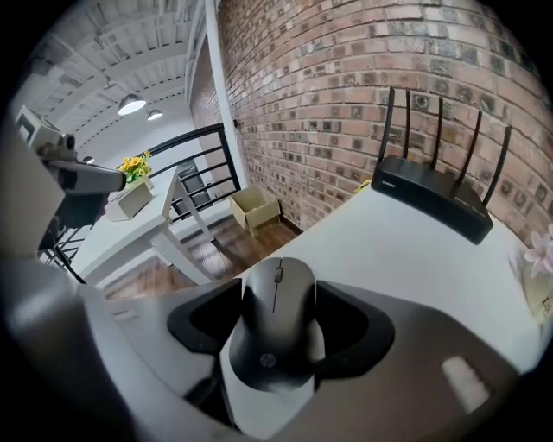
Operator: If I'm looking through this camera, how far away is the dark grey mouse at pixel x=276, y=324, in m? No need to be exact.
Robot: The depth is 0.07 m.
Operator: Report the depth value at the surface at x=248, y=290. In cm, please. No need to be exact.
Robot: About 10 cm from the camera.
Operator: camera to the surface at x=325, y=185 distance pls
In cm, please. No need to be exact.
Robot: Somewhere near 66 cm.
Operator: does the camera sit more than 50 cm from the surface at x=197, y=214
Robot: yes
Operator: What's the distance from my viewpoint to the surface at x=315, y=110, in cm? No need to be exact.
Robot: 47 cm from the camera.
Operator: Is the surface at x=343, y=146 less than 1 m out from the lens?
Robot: yes
